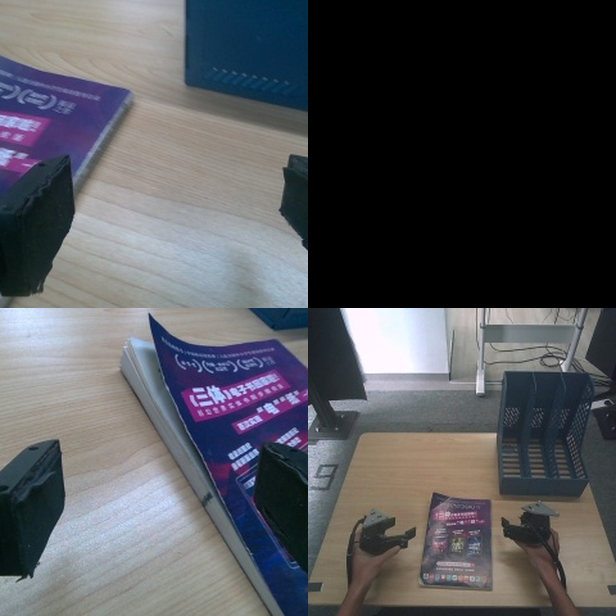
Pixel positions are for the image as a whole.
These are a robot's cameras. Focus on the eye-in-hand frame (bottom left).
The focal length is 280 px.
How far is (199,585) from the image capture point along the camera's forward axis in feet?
0.472

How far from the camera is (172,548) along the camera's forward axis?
0.498 ft

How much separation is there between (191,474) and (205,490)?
14 mm

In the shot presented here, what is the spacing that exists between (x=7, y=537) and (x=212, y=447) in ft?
0.435

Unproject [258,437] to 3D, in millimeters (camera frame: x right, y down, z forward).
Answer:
(75, -18, 203)

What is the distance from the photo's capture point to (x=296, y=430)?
0.219 m

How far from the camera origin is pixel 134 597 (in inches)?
5.25

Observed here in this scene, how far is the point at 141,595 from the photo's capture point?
0.135m

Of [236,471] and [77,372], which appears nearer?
[236,471]

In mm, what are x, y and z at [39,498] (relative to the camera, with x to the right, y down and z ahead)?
(-34, 11, 81)

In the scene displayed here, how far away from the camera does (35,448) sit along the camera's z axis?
3.73 inches

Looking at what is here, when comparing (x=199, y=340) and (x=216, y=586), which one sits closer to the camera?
(x=216, y=586)

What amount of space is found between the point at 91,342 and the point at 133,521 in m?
0.164

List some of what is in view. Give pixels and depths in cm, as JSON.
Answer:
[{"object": "magazine", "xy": [268, 429], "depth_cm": 21.1}]

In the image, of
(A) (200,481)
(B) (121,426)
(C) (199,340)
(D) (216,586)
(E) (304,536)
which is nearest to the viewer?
(E) (304,536)

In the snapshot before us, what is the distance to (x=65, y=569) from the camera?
133 mm

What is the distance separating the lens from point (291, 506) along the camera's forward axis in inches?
3.37

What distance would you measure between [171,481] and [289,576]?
0.267 ft
